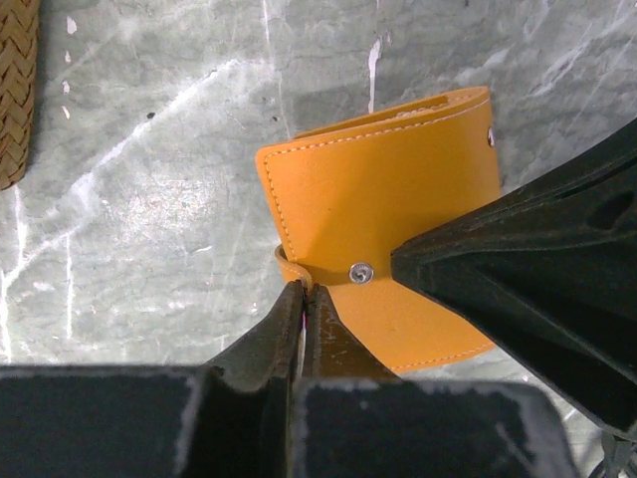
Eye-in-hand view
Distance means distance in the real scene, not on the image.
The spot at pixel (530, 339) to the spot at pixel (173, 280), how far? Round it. ~14 cm
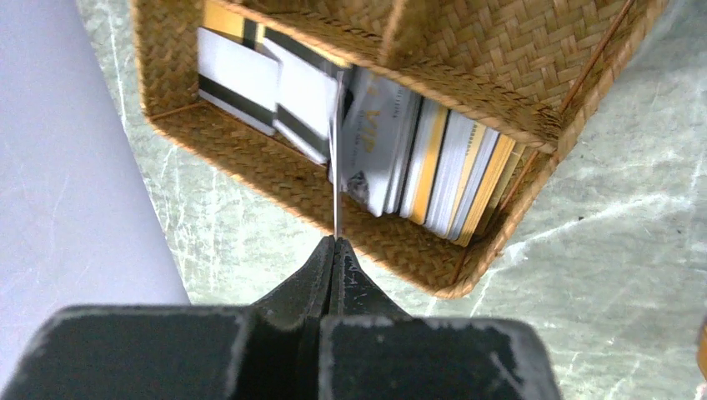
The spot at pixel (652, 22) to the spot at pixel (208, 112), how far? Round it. ~29 cm
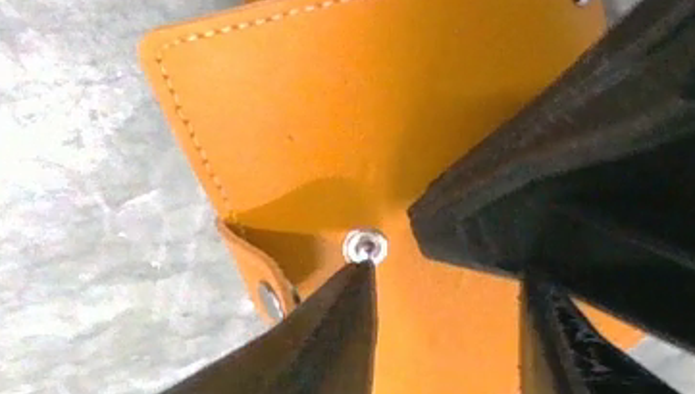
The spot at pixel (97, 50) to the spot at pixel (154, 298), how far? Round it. ~6 cm
